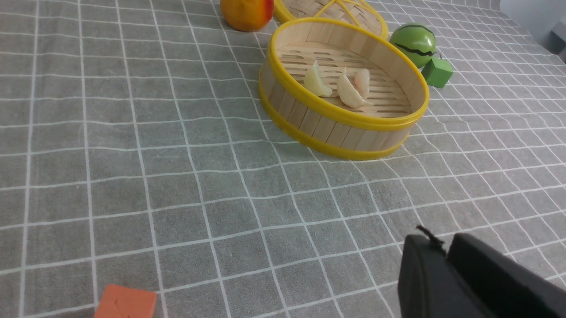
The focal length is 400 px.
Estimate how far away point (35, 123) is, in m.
0.404
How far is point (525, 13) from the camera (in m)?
1.118
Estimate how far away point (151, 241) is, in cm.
35.3
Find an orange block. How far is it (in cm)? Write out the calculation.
Position in the image: (125, 303)
Edges: (100, 301), (155, 301)
Size in the image = 155 - 100 = 55 px
True size: about 3.7 cm
Depth = focal length * true size / size in the image = 400 * 3.7 / 55 = 26.9 cm
